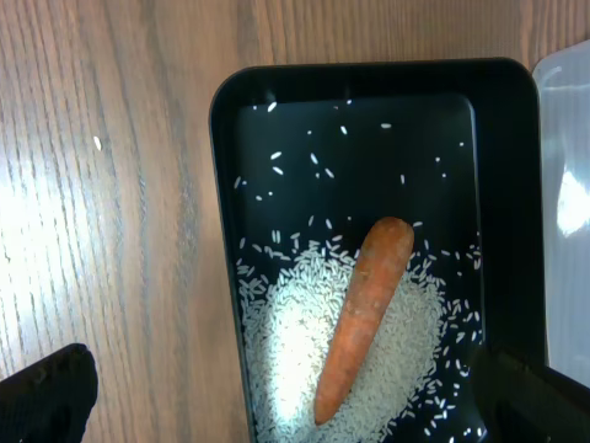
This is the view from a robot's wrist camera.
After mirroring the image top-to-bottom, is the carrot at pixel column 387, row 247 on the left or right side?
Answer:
right
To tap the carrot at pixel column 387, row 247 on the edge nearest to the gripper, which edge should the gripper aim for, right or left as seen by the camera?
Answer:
left
